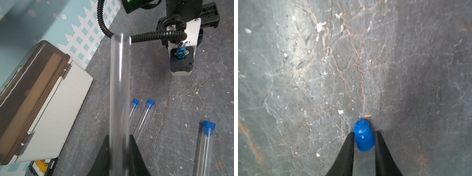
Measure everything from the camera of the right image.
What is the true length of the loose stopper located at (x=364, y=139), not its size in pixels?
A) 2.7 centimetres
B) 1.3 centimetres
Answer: A)
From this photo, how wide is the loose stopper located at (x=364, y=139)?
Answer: 1.7 centimetres.
